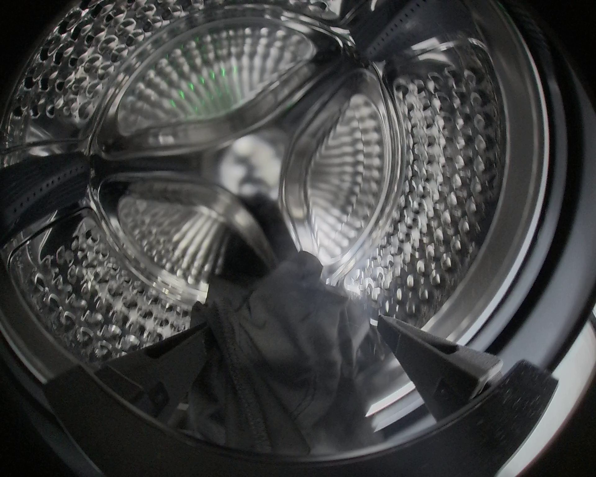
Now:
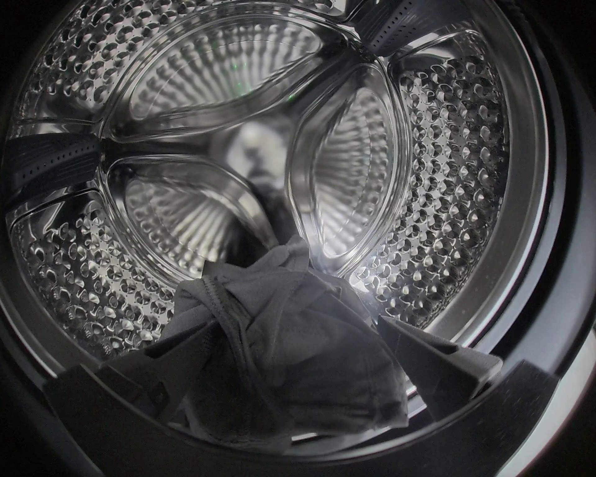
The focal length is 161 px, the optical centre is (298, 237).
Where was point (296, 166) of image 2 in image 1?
[290, 177]
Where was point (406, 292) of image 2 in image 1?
[399, 295]
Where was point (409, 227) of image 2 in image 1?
[402, 233]
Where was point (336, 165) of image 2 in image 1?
[329, 170]
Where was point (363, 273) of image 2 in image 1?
[357, 276]
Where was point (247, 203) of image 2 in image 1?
[240, 217]
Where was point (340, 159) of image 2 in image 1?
[334, 164]
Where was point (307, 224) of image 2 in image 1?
[301, 232]
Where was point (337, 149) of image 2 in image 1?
[331, 155]
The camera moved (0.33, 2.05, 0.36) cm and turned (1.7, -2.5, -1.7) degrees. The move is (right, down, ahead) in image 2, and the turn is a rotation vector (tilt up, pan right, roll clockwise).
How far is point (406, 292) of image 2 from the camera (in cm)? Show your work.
In image 1: (399, 295)
Lens distortion: too large to triangulate
Depth by eye ~ 19.6 cm
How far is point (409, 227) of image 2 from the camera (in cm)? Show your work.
In image 1: (402, 233)
Lens distortion: too large to triangulate
Depth by eye ~ 22.6 cm
